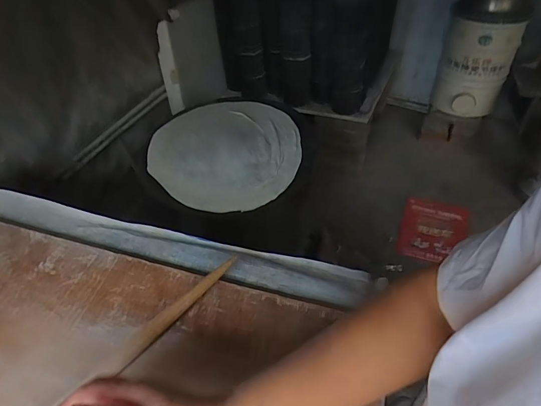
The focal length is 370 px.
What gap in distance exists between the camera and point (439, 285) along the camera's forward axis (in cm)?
29.4

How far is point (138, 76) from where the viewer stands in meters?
1.06

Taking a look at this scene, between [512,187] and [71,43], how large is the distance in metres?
1.50

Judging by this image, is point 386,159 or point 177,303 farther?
point 386,159

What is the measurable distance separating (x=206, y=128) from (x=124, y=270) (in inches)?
17.65

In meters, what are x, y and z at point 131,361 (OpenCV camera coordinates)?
(-0.144, 0.164, 0.384)

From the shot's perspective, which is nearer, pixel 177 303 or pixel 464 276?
pixel 464 276

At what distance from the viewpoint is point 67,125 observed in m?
0.87

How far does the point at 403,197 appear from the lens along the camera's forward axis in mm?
1526

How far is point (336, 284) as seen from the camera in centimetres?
46.3

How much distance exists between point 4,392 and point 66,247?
0.18 metres

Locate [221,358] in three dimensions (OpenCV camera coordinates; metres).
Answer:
(-0.052, 0.163, 0.391)

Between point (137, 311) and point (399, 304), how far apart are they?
292 mm

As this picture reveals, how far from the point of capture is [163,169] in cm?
77.4

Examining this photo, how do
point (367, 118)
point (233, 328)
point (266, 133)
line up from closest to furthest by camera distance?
1. point (233, 328)
2. point (266, 133)
3. point (367, 118)

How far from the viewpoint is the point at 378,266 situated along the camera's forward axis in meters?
1.17

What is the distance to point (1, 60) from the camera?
2.227 ft

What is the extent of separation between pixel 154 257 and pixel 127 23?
742 millimetres

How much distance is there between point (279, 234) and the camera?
1.03 metres

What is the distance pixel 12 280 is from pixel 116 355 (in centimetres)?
19.4

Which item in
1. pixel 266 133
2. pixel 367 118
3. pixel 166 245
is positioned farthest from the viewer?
pixel 367 118

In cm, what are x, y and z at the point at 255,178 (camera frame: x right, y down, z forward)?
(-3.0, -5.0, 74.4)

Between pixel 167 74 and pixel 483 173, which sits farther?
pixel 483 173
